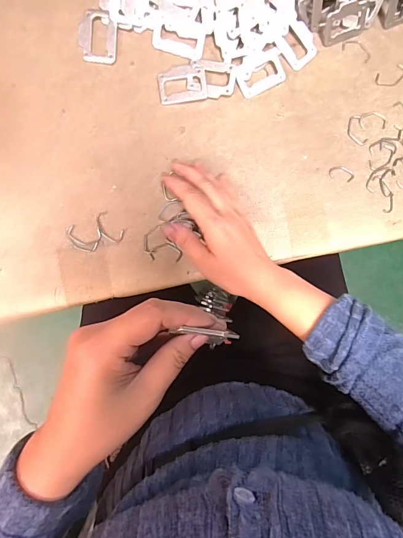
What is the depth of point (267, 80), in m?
0.39
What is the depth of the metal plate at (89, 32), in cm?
36.1
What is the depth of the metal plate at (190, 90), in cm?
37.4
